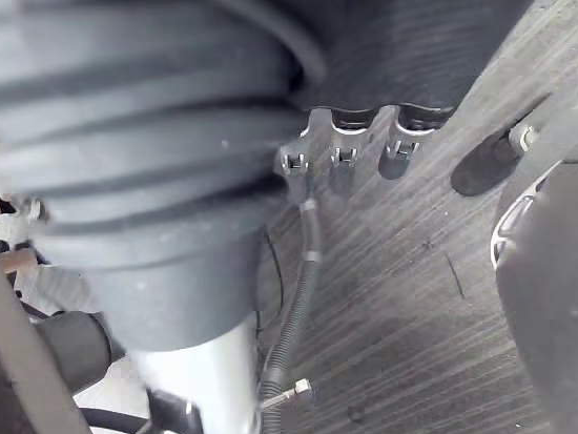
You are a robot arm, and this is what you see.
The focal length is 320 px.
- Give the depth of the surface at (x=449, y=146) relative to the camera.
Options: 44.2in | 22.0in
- 22.0in
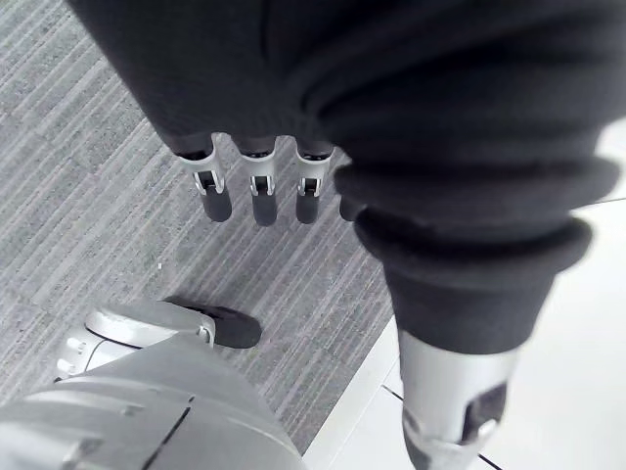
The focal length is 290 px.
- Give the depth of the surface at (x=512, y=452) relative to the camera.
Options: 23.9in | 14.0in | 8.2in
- 14.0in
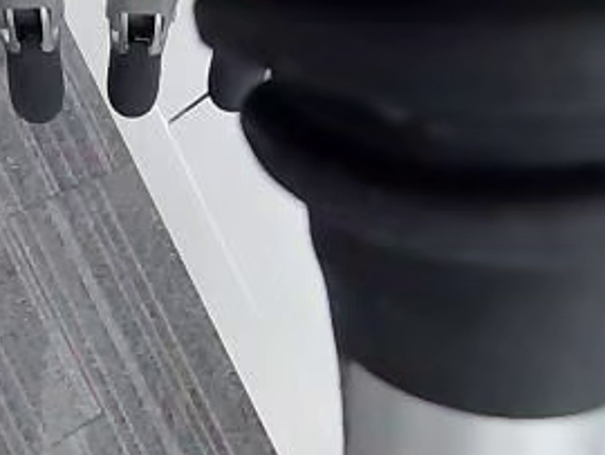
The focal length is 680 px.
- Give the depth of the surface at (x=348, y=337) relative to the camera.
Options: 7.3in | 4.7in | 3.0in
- 3.0in
